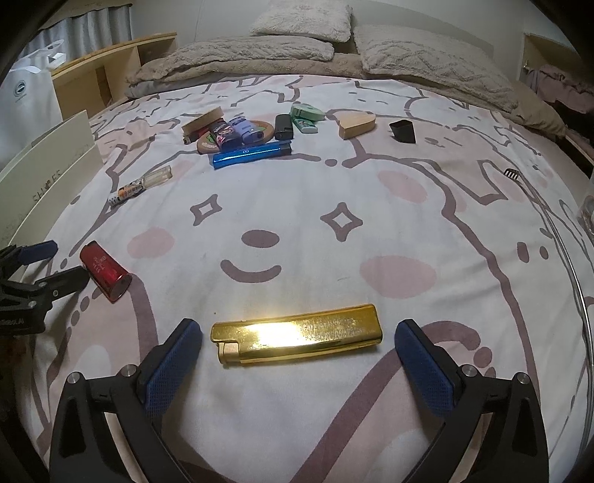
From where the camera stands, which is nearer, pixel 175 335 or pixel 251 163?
pixel 175 335

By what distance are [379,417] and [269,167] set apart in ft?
0.658

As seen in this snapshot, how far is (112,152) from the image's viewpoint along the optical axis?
29.3cm

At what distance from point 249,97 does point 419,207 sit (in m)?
0.407

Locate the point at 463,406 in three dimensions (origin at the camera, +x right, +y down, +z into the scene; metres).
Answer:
(0.049, 0.047, 0.040)

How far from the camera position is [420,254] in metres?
0.128

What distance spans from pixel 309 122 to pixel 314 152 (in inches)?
3.24

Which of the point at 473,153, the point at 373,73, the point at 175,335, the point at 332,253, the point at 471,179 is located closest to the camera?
the point at 175,335

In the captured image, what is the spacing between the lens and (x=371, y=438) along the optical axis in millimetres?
64

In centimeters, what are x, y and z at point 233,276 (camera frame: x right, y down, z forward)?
(-3.5, 1.9, 12.3)

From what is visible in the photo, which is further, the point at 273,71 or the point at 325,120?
the point at 273,71

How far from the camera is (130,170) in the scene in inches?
9.43

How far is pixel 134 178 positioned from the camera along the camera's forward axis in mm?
221

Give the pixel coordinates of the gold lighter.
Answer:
(297,336)

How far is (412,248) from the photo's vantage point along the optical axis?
0.131 meters

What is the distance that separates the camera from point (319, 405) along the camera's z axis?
0.251 feet

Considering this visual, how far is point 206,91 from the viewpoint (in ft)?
1.635

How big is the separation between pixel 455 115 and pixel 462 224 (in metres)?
0.434
